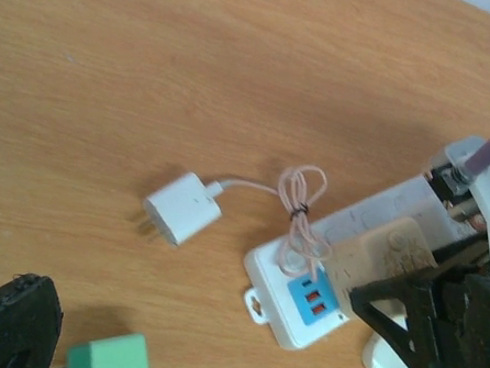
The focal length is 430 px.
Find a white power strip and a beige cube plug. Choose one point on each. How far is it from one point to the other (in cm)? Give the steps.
White power strip: pixel (300, 310), depth ≈ 31.6 cm
Beige cube plug: pixel (388, 251), depth ≈ 29.2 cm
Offset in the image plane ≈ 7.6 cm
Depth offset = 31.6 − 29.2 = 2.4 cm
Straight-line distance = √(offset in the image plane² + depth offset²) = √(7.6² + 2.4²) = 8.0 cm
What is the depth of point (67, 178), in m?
0.324
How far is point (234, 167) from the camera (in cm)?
38.0
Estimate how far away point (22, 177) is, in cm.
31.3
